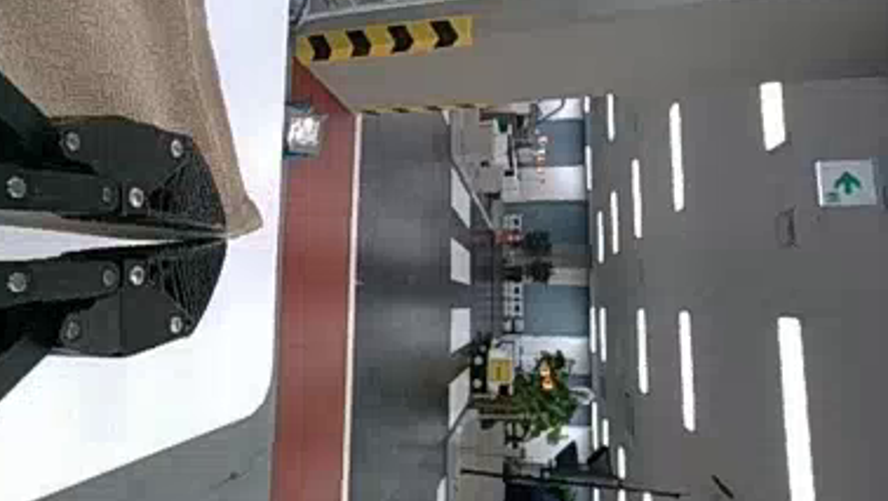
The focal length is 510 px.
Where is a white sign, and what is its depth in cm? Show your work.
Pixel: (825, 196)
Opposite edges: (846, 161), (846, 205)
Span in pixels = 205 - 161 = 44 px
Physical span: about 22.1 cm
Distance from the camera = focal length * physical span / span in pixels = 510 * 22.1 / 44 = 256.2 cm
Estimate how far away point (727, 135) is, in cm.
443.7
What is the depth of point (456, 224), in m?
7.000
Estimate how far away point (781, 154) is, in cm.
346.4
